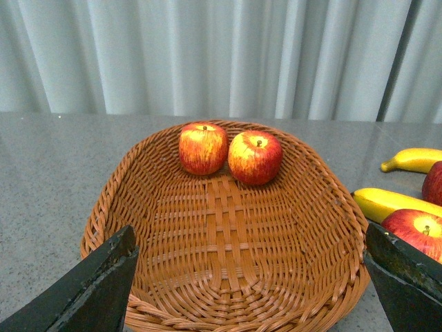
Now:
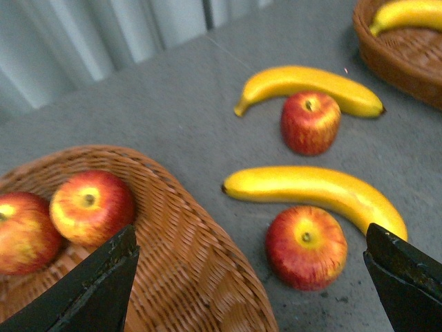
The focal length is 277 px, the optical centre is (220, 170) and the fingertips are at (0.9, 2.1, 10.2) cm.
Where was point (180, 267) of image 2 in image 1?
[291, 222]
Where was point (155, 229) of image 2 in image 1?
[283, 195]
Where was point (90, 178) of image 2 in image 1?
[265, 134]
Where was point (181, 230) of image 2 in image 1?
[310, 192]
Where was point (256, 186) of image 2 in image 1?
[384, 200]
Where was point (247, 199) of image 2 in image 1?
[370, 208]
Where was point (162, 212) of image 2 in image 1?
[297, 181]
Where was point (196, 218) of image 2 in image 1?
[330, 182]
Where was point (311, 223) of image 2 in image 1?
[434, 222]
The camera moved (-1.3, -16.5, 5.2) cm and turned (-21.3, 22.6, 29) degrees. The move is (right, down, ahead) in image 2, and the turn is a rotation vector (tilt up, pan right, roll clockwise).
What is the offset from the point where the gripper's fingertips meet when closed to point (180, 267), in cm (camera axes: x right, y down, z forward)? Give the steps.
Match in image 1: (291, 222)
Lens distortion: small
With the camera's turn undone = (291, 222) rotated by (21.3, -22.6, -29) degrees = (173, 108)
Disparity in y = 108 - 267 = -159 px
Pixels from centre = 108 - 170 = -62 px
Depth = (focal length * move down - pixels from centre * move ahead) / disparity = (277 * (-16.5) - (-62) * 5.2) / (-159) = (-4570.5 - (-322.4)) / (-159) = -4248.1 / (-159) = 26.7 cm
Right of the camera = (x - centre x) * depth / focal length = (180 - 220) * 26.7 / 277 = -3.9 cm
Down from the camera = (y - centre y) * depth / focal length = (267 - 170) * 26.7 / 277 = 9.3 cm
Offset = (right, down, depth) - fingertips = (-3.9, 9.3, 26.7) - (0.9, 2.1, 10.2) = (-4.8, 7.2, 16.5) cm
Between the fingers? no
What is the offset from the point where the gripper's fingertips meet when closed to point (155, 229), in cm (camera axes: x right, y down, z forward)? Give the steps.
Match in image 1: (283, 195)
Lens distortion: small
With the camera's turn undone = (283, 195) rotated by (21.3, -22.6, -29) degrees = (153, 86)
Disparity in y = 86 - 229 = -143 px
Pixels from centre = 86 - 170 = -84 px
Depth = (focal length * move down - pixels from centre * move ahead) / disparity = (277 * (-16.5) - (-84) * 5.2) / (-143) = (-4570.5 - (-436.8)) / (-143) = -4133.7 / (-143) = 28.9 cm
Right of the camera = (x - centre x) * depth / focal length = (155 - 220) * 28.9 / 277 = -6.8 cm
Down from the camera = (y - centre y) * depth / focal length = (229 - 170) * 28.9 / 277 = 6.2 cm
Offset = (right, down, depth) - fingertips = (-6.8, 6.2, 28.9) - (0.9, 2.1, 10.2) = (-7.7, 4.1, 18.7) cm
Between the fingers? no
